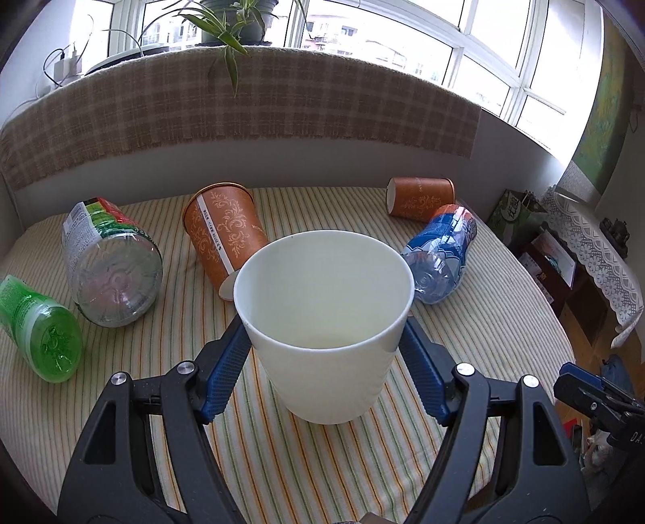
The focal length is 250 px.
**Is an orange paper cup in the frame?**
Yes.

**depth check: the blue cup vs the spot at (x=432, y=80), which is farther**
I don't see any blue cup in this image.

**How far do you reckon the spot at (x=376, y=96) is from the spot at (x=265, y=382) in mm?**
Around 382 mm.

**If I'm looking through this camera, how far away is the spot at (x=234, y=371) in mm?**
That's 86 mm.

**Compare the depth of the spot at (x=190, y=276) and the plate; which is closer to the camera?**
This photo doesn't show any plate.

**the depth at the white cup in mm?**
About 152 mm from the camera.

